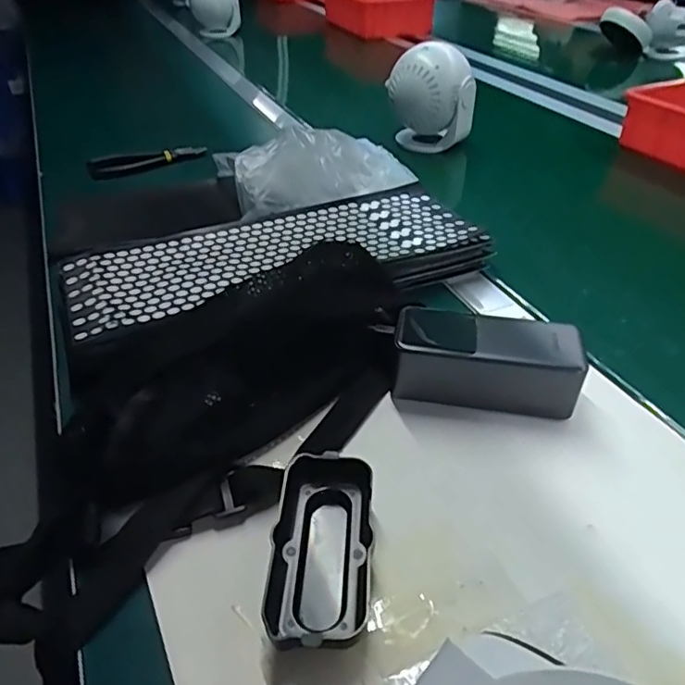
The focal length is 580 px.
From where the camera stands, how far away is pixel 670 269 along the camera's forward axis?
847 mm

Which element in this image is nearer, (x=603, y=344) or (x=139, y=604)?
(x=139, y=604)

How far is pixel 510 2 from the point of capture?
1.716 metres

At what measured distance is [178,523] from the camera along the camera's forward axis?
333mm

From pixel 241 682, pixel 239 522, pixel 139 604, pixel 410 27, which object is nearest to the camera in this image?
pixel 241 682

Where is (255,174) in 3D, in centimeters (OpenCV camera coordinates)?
(-8.8, -17.2, 58.8)

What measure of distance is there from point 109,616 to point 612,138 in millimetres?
857

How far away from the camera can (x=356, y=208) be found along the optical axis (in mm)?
582

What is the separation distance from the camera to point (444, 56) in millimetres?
766

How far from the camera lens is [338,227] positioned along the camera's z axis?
55.8 centimetres

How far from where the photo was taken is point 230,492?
0.351 meters

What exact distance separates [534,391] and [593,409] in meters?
0.057

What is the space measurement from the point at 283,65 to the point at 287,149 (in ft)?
5.455

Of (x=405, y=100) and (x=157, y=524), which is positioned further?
(x=405, y=100)

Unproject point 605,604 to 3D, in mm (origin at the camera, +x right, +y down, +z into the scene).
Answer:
(138, 137, 301)

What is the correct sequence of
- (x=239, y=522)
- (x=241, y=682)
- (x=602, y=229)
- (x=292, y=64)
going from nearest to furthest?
(x=241, y=682), (x=239, y=522), (x=602, y=229), (x=292, y=64)

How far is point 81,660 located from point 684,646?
30.0 cm

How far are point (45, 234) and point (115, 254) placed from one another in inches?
6.51

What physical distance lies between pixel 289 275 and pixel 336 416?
10.6 centimetres

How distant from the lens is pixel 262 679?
28.0 cm

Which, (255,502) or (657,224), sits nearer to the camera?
(255,502)

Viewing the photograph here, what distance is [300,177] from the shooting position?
59.7 cm

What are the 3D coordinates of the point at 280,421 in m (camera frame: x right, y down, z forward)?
(-0.042, 0.054, 0.393)
